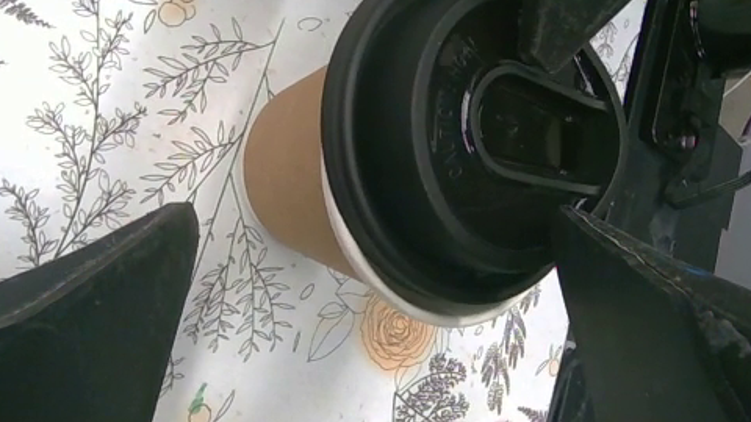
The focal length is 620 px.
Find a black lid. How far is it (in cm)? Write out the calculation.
Location: (457, 147)
Edges: (347, 25), (548, 225)
Size in pixels = √((548 − 347)² + (225 − 25)²) = 284 px
True size ≈ 6.9 cm
Depth = focal length × true size ÷ size in pixels = 620 × 6.9 ÷ 284 = 15.1 cm
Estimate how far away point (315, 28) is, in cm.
24.6
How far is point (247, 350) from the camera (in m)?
0.223
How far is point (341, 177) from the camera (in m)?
0.134
